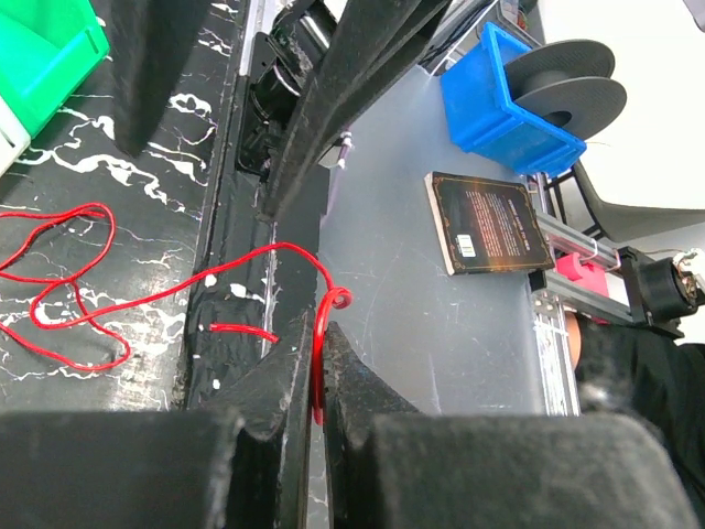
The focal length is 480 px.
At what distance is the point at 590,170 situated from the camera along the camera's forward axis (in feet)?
6.530

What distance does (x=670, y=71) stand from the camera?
2288 millimetres

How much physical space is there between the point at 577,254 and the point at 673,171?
1.674 m

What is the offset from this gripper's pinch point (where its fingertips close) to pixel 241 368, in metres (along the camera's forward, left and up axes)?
(0.273, 0.088, -0.074)

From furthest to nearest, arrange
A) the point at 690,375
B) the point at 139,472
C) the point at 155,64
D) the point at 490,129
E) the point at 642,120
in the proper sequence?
the point at 642,120 → the point at 690,375 → the point at 490,129 → the point at 155,64 → the point at 139,472

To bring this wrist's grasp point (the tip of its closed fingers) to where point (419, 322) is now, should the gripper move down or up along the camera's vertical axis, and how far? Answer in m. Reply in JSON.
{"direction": "down", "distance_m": 0.050}

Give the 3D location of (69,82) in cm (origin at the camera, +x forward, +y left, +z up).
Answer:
(37.6, 23.3, 15.0)

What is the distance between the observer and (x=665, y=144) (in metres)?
2.211

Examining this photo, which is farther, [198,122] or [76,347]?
[198,122]

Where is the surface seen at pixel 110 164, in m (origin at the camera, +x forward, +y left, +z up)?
(0.409, 0.215, 0.088)

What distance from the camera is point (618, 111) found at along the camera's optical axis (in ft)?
2.416

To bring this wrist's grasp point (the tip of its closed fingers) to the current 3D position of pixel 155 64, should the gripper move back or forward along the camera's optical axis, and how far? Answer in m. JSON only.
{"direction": "back", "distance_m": 0.023}

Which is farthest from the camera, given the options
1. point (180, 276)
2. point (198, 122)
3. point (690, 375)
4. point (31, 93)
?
point (690, 375)

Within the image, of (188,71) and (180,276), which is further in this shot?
(188,71)

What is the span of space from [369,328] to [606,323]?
1.867 ft

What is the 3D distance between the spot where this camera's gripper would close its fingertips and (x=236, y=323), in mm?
302

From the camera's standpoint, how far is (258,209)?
1.613ft

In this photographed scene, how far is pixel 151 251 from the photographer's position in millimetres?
406

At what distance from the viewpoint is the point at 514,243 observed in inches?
28.51

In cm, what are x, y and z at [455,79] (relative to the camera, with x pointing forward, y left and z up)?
(76.3, -16.1, 29.1)

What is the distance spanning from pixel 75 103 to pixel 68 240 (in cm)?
13.3

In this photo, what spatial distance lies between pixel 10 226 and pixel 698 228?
2257 millimetres

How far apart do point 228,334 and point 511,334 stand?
1.389ft

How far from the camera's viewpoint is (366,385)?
0.298 ft

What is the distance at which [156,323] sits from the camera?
0.388 meters

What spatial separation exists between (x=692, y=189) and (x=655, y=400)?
1.561 m

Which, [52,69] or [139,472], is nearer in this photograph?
[139,472]
